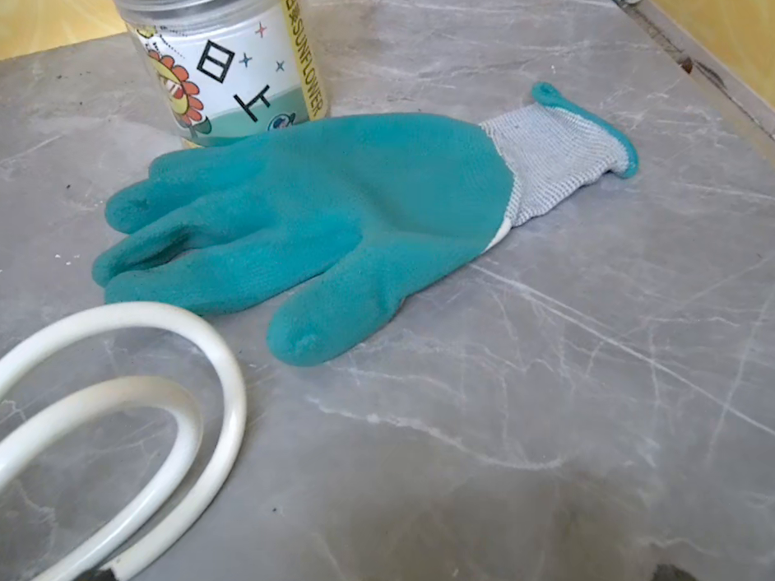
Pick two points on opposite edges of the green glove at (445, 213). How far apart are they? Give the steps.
True size ≈ 22.5 cm
Opposite edges: (103, 290), (637, 171)
Size in pixels = √((637 − 103)² + (290 − 171)²) = 547 px
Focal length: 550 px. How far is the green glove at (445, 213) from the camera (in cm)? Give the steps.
Distance = focal length × true size ÷ size in pixels = 550 × 22.5 ÷ 547 = 22.6 cm
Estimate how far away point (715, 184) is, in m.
0.235
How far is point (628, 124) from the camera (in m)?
0.269
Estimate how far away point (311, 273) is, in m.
0.226
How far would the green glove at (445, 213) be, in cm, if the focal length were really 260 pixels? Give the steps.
Distance = focal length × true size ÷ size in pixels = 260 × 22.5 ÷ 547 = 10.7 cm
